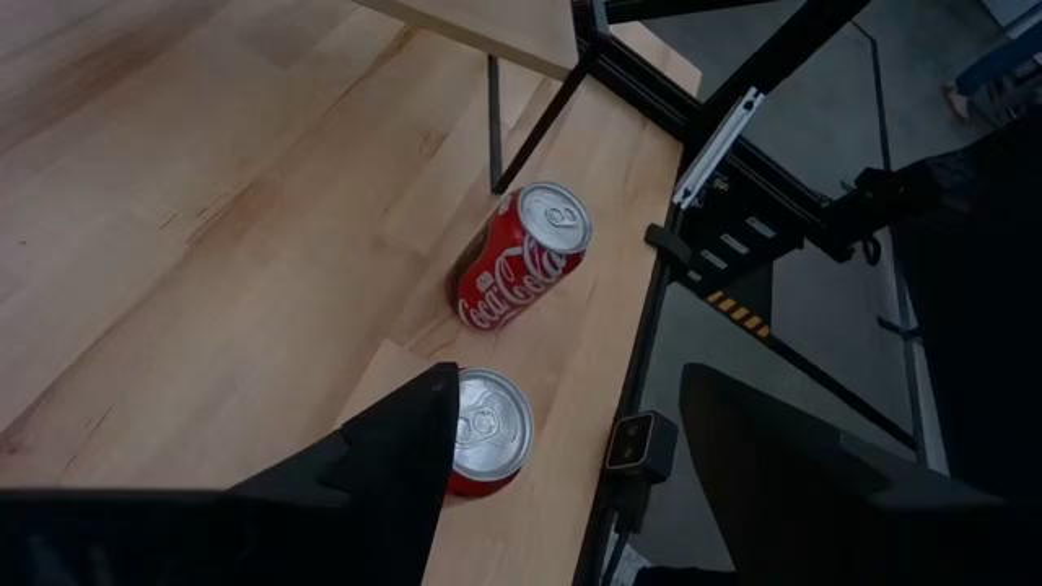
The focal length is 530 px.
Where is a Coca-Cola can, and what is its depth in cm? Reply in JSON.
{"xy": [526, 249], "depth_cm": 32.3}
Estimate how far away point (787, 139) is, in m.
2.71
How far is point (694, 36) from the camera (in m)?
2.65
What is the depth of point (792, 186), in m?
0.71
